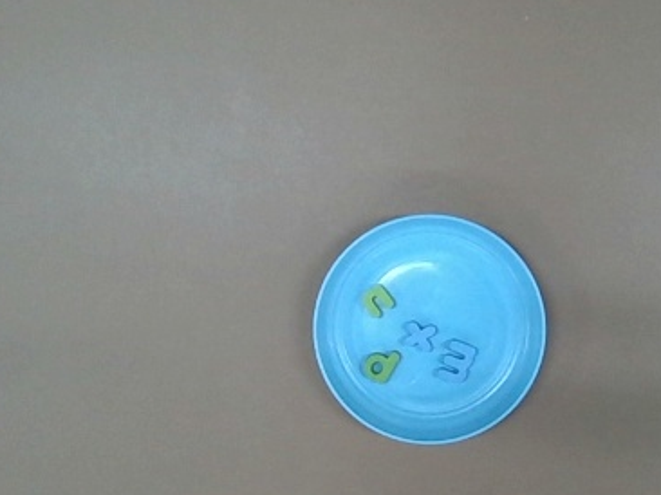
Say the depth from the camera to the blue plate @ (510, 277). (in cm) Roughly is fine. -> approx. 59 centimeters
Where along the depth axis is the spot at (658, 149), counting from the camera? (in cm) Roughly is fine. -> approx. 58 centimeters
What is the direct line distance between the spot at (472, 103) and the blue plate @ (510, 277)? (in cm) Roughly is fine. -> approx. 15 centimeters
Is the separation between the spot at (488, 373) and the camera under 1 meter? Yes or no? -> yes
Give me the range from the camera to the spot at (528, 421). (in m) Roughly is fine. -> approx. 0.61 meters
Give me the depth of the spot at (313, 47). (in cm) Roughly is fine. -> approx. 62 centimeters
